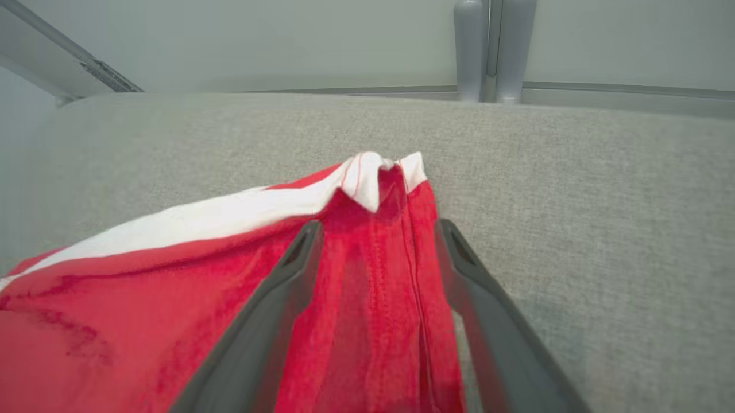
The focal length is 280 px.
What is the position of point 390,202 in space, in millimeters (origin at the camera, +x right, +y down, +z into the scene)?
(11, -2, 131)

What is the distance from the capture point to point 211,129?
7.55 inches

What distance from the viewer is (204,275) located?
5.43 inches

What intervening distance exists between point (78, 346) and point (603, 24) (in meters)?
0.541

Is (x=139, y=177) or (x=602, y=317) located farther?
(x=139, y=177)

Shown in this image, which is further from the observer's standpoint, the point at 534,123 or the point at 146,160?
the point at 146,160

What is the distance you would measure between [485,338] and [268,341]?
50 millimetres

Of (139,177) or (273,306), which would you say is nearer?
(273,306)

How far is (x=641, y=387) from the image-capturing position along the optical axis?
0.083 metres

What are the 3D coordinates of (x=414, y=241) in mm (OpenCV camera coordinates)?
(21, 15, 122)

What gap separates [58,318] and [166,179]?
0.095 meters

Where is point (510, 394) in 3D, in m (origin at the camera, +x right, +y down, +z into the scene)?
(0.028, 0.037, 0.054)

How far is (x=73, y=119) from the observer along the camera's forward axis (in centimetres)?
24.4

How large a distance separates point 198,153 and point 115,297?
0.312 feet

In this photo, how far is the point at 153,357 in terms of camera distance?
4.86 inches

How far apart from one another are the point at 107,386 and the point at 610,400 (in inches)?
7.87

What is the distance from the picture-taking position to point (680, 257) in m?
0.096

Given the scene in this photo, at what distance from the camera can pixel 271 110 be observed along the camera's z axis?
18.9 cm

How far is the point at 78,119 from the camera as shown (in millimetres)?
242

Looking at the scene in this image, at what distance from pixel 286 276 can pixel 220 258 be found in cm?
8.1

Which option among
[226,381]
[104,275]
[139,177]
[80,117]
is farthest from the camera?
[80,117]

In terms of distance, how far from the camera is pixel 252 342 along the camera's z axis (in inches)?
2.41

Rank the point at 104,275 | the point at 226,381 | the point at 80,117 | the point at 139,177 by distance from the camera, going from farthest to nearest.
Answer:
1. the point at 80,117
2. the point at 139,177
3. the point at 104,275
4. the point at 226,381
